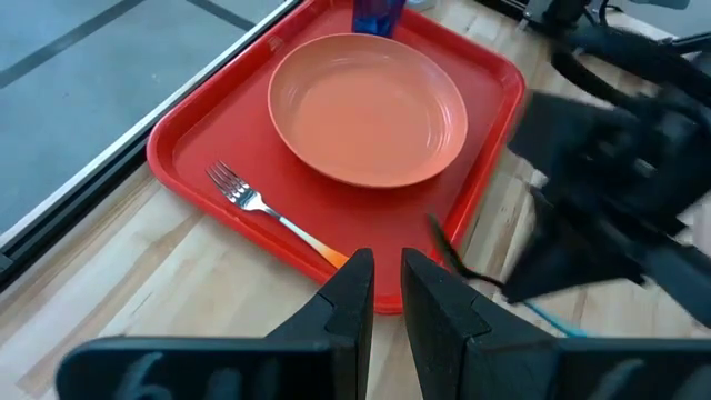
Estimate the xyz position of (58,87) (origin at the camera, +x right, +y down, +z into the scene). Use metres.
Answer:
(-1.222, -0.473, 1.451)

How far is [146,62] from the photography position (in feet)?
5.186

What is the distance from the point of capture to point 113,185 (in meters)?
0.379

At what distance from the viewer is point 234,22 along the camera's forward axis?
1795 mm

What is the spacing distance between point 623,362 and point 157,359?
0.153ft

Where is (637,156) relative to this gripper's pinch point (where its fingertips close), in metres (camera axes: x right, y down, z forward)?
(0.128, -0.042, 0.067)

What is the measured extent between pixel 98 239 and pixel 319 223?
0.723 feet

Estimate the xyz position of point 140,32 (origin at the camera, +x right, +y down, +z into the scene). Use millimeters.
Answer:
(-1017, -798, 1665)

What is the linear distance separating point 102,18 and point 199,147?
1800 mm

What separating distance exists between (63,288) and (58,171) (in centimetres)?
126.4

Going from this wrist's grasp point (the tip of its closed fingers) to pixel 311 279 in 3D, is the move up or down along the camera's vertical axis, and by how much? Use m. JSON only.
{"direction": "down", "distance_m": 0.058}

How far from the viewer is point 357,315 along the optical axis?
65 millimetres

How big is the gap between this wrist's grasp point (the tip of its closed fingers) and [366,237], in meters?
0.290

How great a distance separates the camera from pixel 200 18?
1774mm

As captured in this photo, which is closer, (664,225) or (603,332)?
(664,225)

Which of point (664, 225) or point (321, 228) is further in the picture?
point (321, 228)

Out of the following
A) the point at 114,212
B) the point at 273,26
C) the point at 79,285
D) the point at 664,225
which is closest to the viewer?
the point at 664,225

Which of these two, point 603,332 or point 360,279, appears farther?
point 603,332

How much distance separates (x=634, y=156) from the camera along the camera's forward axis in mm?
176

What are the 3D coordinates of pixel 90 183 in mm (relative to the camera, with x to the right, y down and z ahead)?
(-276, -20, 368)

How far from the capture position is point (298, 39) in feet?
1.751

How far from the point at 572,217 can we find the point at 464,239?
208 millimetres

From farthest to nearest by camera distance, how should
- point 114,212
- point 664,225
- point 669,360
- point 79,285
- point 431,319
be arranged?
1. point 114,212
2. point 79,285
3. point 664,225
4. point 431,319
5. point 669,360

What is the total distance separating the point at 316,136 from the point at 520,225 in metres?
0.275

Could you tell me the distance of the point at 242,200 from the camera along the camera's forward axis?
1.291 feet

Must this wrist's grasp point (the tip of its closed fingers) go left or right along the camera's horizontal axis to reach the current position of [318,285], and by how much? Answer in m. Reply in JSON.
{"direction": "left", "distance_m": 0.051}

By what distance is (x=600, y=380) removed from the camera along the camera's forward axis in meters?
0.037
